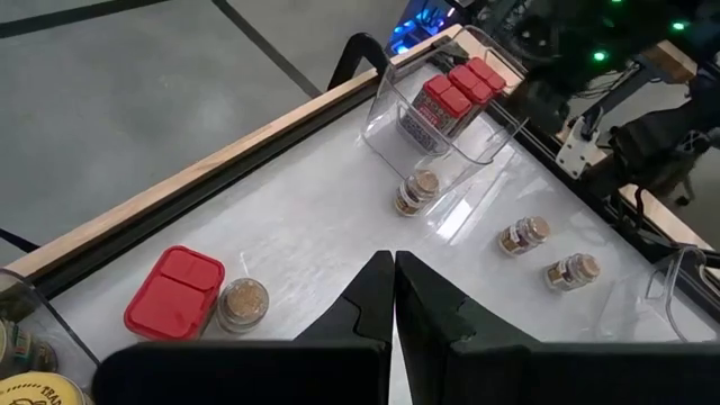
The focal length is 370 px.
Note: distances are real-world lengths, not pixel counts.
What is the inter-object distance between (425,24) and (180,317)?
180.1cm

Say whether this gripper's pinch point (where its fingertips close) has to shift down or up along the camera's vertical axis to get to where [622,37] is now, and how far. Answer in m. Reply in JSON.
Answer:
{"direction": "up", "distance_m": 0.176}

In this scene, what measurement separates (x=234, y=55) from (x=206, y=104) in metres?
0.331

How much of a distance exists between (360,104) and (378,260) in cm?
47.4

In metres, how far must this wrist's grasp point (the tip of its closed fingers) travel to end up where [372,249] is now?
0.324

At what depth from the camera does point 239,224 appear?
1.265ft

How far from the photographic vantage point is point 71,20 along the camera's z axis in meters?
1.444

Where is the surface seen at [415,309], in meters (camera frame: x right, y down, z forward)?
(0.011, 0.022, 0.077)

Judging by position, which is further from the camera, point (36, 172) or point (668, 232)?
point (36, 172)

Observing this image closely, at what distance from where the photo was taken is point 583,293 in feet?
1.715

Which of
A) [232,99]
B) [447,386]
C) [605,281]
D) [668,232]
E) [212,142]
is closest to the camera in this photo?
[447,386]

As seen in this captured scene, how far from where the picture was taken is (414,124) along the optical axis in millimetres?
434

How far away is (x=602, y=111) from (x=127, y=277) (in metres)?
0.814

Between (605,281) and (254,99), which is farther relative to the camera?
(254,99)

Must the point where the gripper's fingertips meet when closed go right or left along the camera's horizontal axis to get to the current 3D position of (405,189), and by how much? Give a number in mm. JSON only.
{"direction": "right", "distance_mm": 43}

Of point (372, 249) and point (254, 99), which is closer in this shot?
point (372, 249)

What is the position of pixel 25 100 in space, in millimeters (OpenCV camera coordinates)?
(-1150, -358, 1231)

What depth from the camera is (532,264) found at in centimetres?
51.4

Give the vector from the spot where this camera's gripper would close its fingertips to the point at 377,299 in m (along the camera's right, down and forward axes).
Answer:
(-0.007, 0.000, -0.037)

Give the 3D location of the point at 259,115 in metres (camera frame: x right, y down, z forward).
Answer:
(-0.440, -0.386, 1.552)

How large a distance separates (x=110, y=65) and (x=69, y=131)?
0.343 metres

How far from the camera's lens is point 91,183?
1.176 metres

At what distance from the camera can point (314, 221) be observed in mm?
422

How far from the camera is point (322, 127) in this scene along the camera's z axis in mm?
493

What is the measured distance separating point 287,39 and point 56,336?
1.831 metres

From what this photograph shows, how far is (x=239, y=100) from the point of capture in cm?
154.9

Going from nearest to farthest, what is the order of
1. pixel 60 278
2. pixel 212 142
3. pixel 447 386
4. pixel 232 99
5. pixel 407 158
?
1. pixel 447 386
2. pixel 60 278
3. pixel 407 158
4. pixel 212 142
5. pixel 232 99
